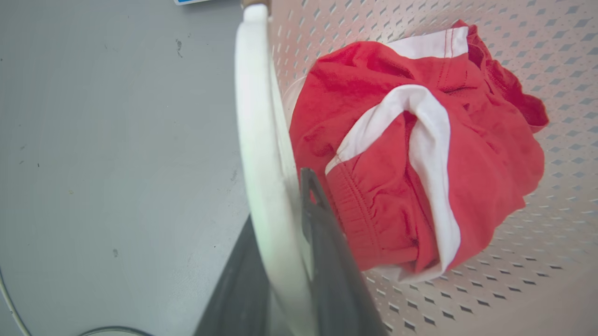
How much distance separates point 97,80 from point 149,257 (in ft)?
1.235

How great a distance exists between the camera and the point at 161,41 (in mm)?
478

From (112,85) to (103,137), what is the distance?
11.2 cm

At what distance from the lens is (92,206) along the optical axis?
0.430m

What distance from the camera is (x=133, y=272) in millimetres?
423

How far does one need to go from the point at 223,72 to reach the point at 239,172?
0.709ft

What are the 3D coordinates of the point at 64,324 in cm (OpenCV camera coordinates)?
(-44.2, 31.1, 39.9)

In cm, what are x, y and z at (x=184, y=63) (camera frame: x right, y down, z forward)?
(-23.8, -20.4, 47.6)

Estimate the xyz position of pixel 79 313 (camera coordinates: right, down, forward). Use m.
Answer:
(-0.413, 0.291, 0.405)

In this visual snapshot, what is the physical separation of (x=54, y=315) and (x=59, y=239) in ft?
0.475

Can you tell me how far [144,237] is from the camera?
1.414 feet

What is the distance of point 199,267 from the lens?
430mm

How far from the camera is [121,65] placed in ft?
1.528

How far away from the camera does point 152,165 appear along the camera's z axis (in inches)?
17.62

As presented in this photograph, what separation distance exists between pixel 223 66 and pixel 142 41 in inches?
7.16

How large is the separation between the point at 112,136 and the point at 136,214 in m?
0.166

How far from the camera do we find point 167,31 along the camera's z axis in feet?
1.579

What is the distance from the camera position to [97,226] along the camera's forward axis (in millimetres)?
427
